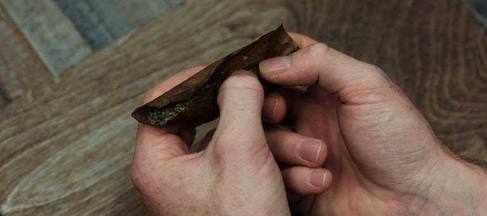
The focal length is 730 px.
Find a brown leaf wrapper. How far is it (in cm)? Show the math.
Position in the image: (210, 81)
Edge pixels: (143, 123), (290, 38)
Apparent size = √((290 − 143)² + (123 − 38)²) = 170 px
Physical size ≈ 9.0 cm
Depth = focal length × physical size ÷ apparent size = 730 × 9.0 ÷ 170 = 38.6 cm
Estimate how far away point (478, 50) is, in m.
0.516
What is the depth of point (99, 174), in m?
0.464
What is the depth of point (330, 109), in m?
0.439
